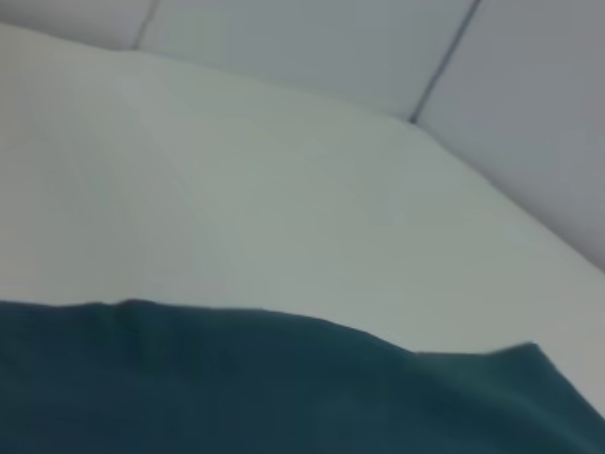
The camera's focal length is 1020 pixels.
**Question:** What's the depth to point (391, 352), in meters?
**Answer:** 0.577 m.

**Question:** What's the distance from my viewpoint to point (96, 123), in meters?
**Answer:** 0.773 m.

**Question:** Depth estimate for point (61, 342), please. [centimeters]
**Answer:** 47.9 cm.

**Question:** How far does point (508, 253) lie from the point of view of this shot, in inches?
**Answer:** 37.0 in.

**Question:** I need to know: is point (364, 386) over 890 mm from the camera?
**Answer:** No.

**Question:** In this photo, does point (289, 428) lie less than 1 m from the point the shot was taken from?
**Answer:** Yes.

